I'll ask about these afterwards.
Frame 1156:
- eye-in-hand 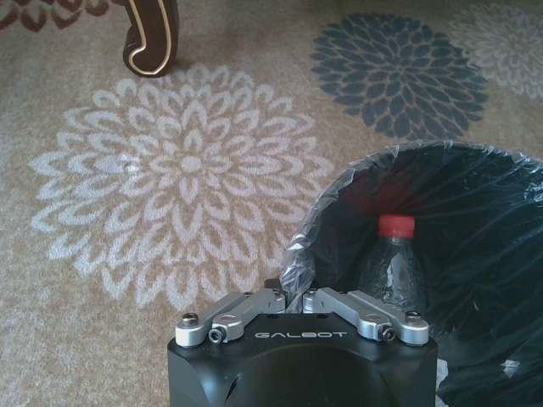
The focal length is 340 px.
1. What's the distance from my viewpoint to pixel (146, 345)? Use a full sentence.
Relative to the camera, pixel (146, 345) sits at a depth of 40.3 cm.
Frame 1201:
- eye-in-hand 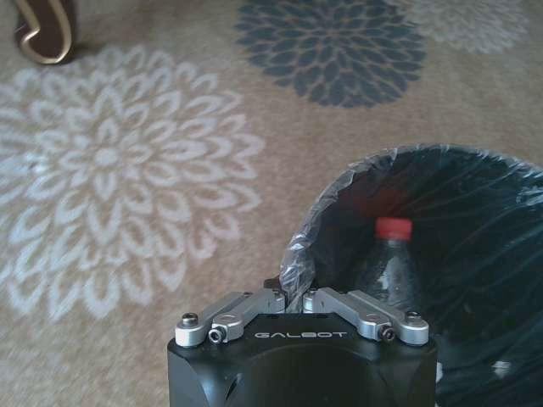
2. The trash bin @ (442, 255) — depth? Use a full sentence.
In camera coordinates, the trash bin @ (442, 255) has a depth of 25.9 cm.
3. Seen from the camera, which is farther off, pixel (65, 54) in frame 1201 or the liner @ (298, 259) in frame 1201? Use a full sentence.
Checking pixel (65, 54) in frame 1201 against the liner @ (298, 259) in frame 1201, the farther from the camera turns out to be pixel (65, 54) in frame 1201.
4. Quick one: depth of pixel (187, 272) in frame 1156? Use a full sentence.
Pixel (187, 272) in frame 1156 lies at roughly 45.0 cm from the camera.
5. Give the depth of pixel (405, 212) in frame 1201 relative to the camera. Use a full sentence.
The estimated depth of pixel (405, 212) in frame 1201 from the camera is 24.9 cm.
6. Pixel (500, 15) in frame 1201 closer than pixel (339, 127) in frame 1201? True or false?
false
